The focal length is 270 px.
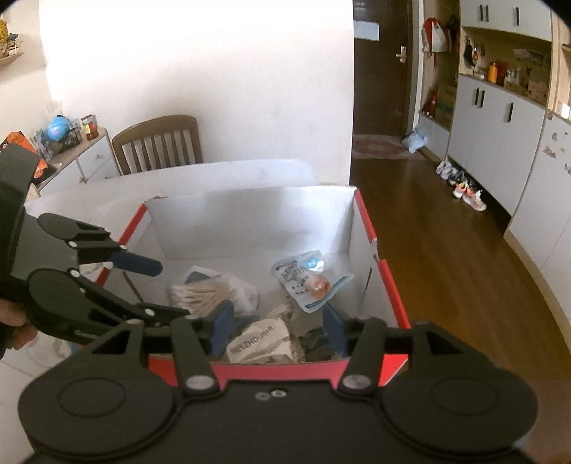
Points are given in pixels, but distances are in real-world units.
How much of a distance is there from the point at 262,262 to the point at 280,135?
40.15 inches

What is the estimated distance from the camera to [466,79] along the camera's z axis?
1.434 metres

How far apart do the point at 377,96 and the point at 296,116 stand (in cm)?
184.2

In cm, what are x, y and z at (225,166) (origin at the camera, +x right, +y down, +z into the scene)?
(-13.2, -18.7, 61.5)

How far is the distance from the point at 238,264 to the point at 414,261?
123.2cm

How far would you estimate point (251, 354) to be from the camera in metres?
0.214

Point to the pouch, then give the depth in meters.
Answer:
(307, 282), 0.314 meters

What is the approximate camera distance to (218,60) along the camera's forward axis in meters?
0.949

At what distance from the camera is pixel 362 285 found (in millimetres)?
283

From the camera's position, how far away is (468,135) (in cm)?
161.9

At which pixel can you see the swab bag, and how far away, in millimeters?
(203, 296), 246 millimeters

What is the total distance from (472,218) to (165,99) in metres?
2.084

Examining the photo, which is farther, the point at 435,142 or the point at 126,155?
the point at 435,142

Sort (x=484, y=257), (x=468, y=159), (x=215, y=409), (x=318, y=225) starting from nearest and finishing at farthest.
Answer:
(x=215, y=409) → (x=318, y=225) → (x=484, y=257) → (x=468, y=159)

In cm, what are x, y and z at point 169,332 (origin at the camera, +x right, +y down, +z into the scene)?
(-3.8, 3.1, 8.3)

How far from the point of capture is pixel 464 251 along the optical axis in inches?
52.43

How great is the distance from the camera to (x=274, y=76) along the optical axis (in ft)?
3.344

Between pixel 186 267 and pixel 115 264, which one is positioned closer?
pixel 115 264

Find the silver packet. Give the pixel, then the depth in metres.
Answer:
(261,344), 0.221 metres

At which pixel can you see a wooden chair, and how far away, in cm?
(157, 143), 115.6 cm

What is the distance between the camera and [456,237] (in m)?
1.431
